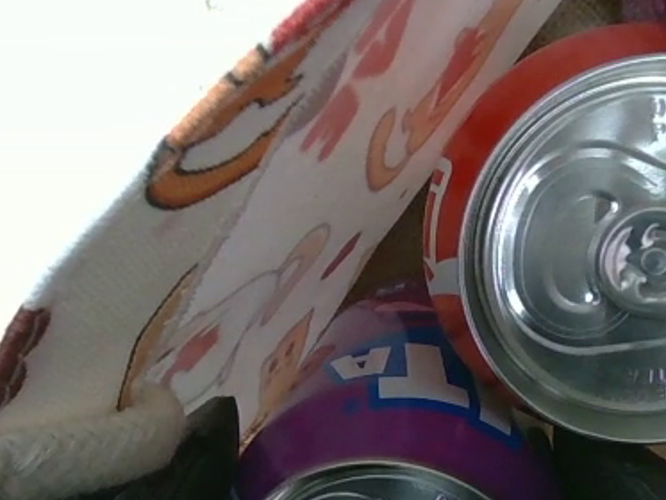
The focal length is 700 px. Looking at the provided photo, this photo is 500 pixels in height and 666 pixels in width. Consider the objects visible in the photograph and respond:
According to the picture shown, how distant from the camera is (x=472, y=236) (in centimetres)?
9.1

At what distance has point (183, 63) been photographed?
21.6 centimetres

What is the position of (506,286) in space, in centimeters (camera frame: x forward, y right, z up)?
(9.4, 2.4, -0.5)

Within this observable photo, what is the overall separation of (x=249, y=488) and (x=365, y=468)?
0.065ft

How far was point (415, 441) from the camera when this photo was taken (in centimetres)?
10.3

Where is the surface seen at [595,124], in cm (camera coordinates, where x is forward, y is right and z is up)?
(8.7, 3.3, 1.6)

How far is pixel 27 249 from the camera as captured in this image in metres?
0.236

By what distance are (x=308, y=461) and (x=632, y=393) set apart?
1.94 inches

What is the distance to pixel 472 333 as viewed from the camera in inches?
3.83

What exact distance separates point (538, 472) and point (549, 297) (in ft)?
0.109

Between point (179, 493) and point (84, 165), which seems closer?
point (179, 493)

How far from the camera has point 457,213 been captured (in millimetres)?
97

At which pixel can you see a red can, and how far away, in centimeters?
(654, 241), 8.9 centimeters

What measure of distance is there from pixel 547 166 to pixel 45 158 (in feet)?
0.599

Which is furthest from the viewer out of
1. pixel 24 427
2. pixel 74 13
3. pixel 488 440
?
pixel 74 13

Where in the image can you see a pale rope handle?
(9, 474)

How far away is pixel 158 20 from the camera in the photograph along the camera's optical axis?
21.5 centimetres

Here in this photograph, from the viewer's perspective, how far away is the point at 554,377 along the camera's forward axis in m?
0.097

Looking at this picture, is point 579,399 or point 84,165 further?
point 84,165
